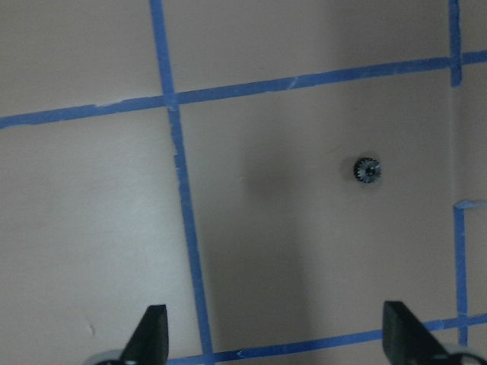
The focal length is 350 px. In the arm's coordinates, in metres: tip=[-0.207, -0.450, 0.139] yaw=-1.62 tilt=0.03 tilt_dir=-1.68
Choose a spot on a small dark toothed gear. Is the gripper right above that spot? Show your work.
Small dark toothed gear: pixel (367, 169)
Where the gripper would land: (255, 227)
Offset right in the image ≈ 0.098 m
Offset up in the image ≈ 0.051 m
Image right, in the arm's axes = (cos(yaw), sin(yaw)) = (cos(-1.62), sin(-1.62)) = (-0.049, -0.999)
Image up, in the arm's axes = (-sin(yaw), cos(yaw)) = (0.999, -0.049)
Move = offset right * image right + offset up * image up = 0.098 * (-0.049, -0.999) + 0.051 * (0.999, -0.049) = (0.046, -0.100) m
New position = tip + move = (-0.207, -0.450) + (0.046, -0.100) = (-0.161, -0.550) m
Distance to move = sqrt(0.046^2 + (-0.100)^2) = 0.110 m
Lined up (within 0.02 m)? 0.110 >= 0.02, so no
